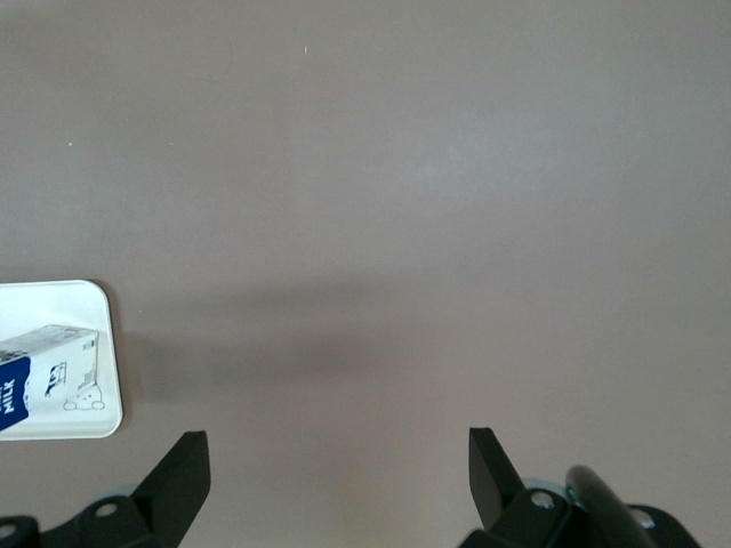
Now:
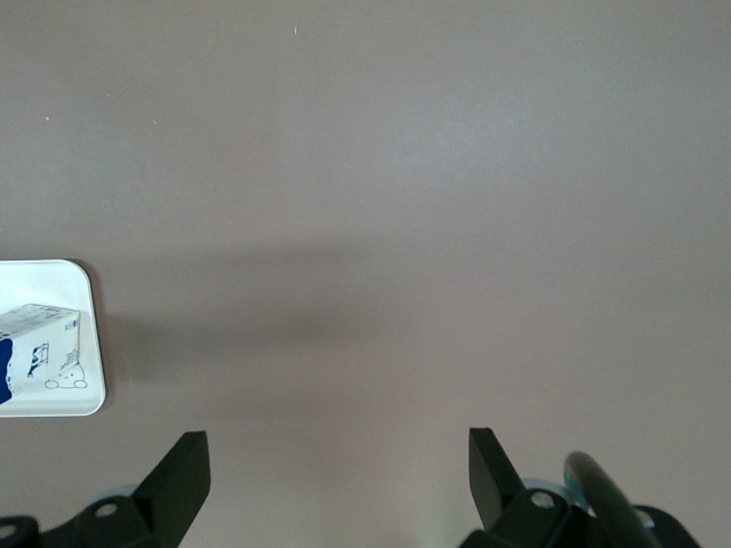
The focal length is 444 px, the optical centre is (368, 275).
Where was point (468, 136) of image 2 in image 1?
[480, 145]
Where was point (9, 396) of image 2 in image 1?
[26, 415]
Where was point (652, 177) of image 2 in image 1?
[673, 179]
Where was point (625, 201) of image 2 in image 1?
[645, 205]
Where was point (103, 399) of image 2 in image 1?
[120, 420]
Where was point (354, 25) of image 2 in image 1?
[363, 42]
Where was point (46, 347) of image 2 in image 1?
[63, 366]
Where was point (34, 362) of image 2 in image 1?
[52, 381]
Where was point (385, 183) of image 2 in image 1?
[398, 194]
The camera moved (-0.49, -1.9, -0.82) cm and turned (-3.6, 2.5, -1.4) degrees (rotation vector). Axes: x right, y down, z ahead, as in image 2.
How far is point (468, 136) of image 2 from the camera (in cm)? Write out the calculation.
In image 1: (480, 145)
Lens distortion: small
Corrected for the turn = (480, 145) rotated by (3.6, -2.5, 1.4) degrees = (465, 118)
Parallax in y = 118 - 136 = -18 px
Pixels from centre = 118 - 275 = -157 px
Depth = (focal length * move down - pixels from centre * move ahead) / parallax = (444 * (-1.9) - (-157) * (-0.82)) / (-18) = (-843.6 - 128.74) / (-18) = -972.34 / (-18) = 54.0 cm
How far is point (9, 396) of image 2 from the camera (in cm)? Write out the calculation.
In image 1: (26, 415)
Lens distortion: small
Corrected for the turn = (26, 415) rotated by (3.6, -2.5, 1.4) degrees = (-3, 381)
Parallax in y = 381 - 396 = -15 px
Pixels from centre = 381 - 275 = 106 px
Depth = (focal length * move down - pixels from centre * move ahead) / parallax = (444 * (-1.9) - 106 * (-0.82)) / (-15) = (-843.6 - (-86.92)) / (-15) = -756.68 / (-15) = 50.4 cm
